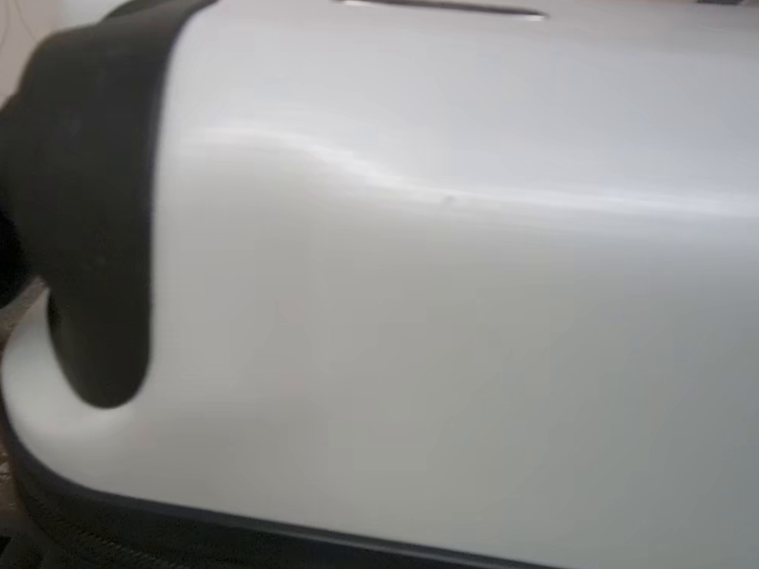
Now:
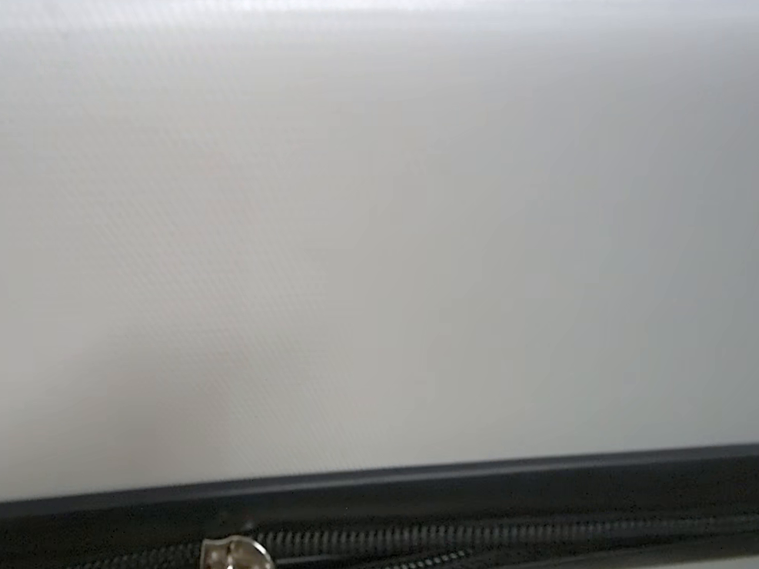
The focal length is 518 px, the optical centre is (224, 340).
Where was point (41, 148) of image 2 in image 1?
[423, 287]
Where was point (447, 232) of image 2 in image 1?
[712, 393]
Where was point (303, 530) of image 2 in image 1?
out of view
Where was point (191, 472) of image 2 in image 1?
[435, 523]
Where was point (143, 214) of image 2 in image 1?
[476, 338]
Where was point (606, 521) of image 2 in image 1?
out of view
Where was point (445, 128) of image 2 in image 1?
[731, 321]
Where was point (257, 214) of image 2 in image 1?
[561, 353]
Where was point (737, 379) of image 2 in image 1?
out of view
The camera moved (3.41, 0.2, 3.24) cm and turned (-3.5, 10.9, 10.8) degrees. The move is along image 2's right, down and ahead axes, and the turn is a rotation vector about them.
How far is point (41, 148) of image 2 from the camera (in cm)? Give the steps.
Same point in image 1: (423, 287)
Lens distortion: small, but non-square pixels can throw off triangulation
Depth by eye ≈ 5.8 cm
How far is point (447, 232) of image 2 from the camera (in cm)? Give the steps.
Same point in image 1: (712, 393)
Lens distortion: small
Without the rotation = (712, 393) rotated by (3.5, -10.9, -10.8) degrees = (552, 285)
Shift in x = 552 - 447 = 105 px
Pixels from centre = 552 - 224 = 328 px
Depth = (focal length * move right - pixels from centre * move ahead) / shift = (518 * 3.41 - 328 * 3.24) / 105 = (1766.38 - 1062.72) / 105 = 703.66 / 105 = 6.7 cm
